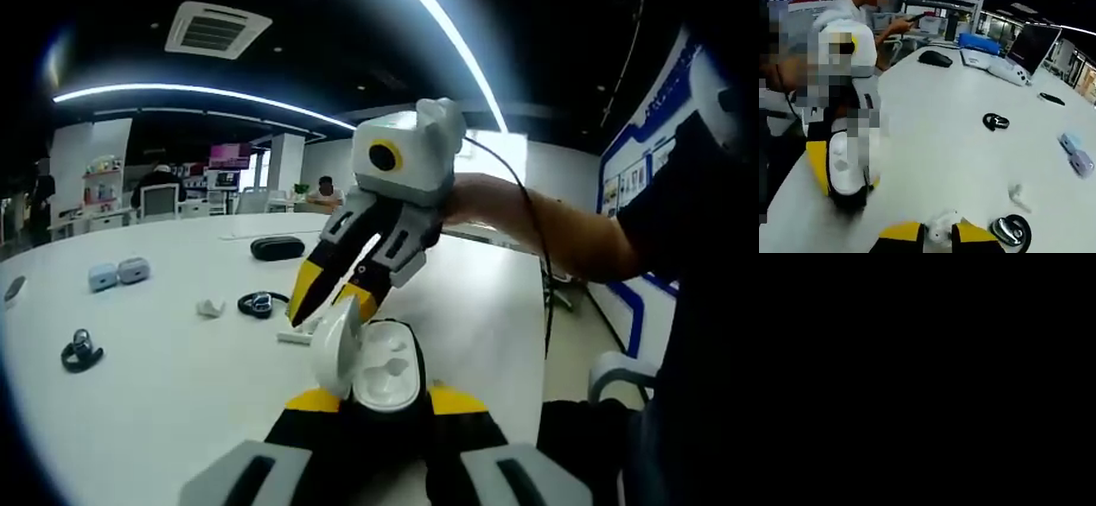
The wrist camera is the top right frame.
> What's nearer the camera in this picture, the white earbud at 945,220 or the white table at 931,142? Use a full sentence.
In this photo, of the white earbud at 945,220 and the white table at 931,142, the one closer to the camera is the white earbud.
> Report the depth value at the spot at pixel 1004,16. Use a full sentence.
Seen from the camera, the spot at pixel 1004,16 lies at a depth of 451 cm.
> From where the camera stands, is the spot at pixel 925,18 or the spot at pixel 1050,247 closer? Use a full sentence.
Between the spot at pixel 925,18 and the spot at pixel 1050,247, the one more in the foreground is the spot at pixel 1050,247.
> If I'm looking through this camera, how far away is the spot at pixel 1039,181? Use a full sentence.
From where the picture was taken, the spot at pixel 1039,181 is about 17 cm away.
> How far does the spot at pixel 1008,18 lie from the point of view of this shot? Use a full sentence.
The picture puts the spot at pixel 1008,18 at a depth of 447 cm.
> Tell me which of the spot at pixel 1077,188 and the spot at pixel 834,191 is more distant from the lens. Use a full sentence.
Of the pair the spot at pixel 1077,188 and the spot at pixel 834,191, the one farther out is the spot at pixel 1077,188.
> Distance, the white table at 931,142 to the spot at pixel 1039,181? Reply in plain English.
Straight-line distance, the white table at 931,142 to the spot at pixel 1039,181: 14 cm.
